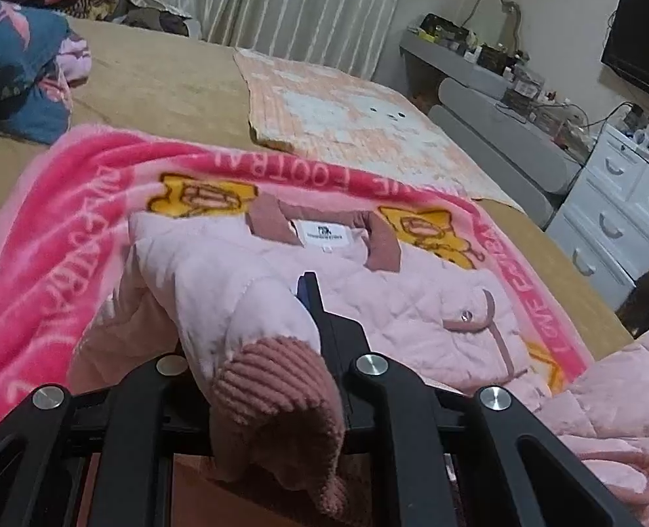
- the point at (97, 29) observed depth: 1.169 m
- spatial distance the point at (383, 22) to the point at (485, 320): 2.709 m
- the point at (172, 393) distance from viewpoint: 0.076 m
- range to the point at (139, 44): 1.169 m
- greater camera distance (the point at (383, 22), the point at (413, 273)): the point at (383, 22)
